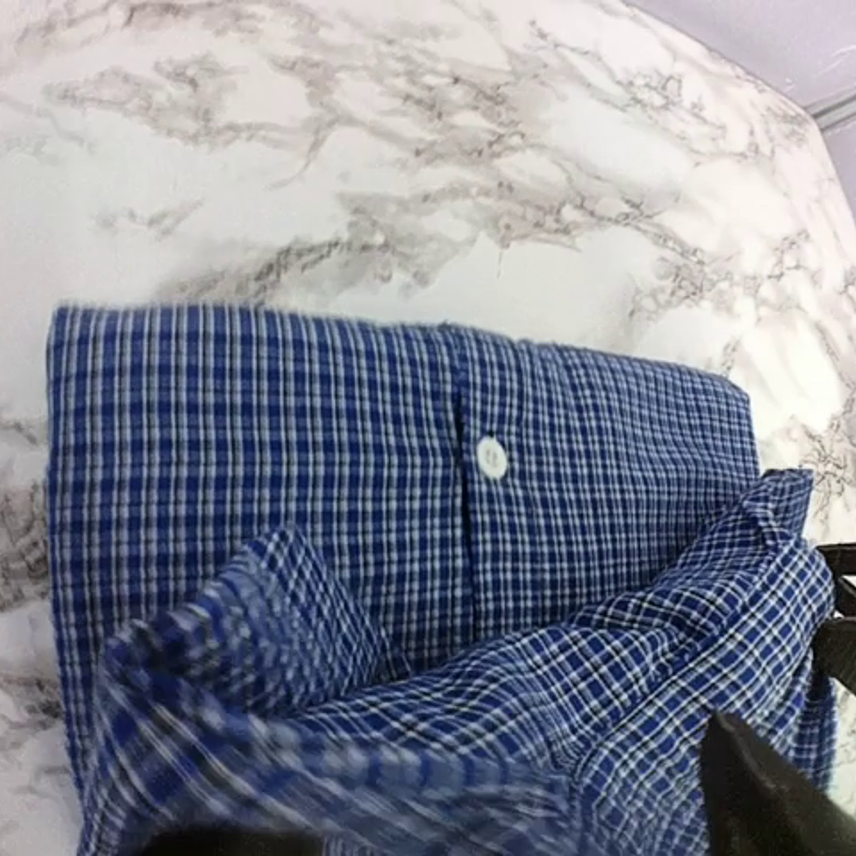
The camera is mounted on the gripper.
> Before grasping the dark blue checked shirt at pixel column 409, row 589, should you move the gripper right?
no
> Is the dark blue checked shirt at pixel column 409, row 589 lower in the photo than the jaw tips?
no
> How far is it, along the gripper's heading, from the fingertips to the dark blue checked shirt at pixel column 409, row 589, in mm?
68 millimetres
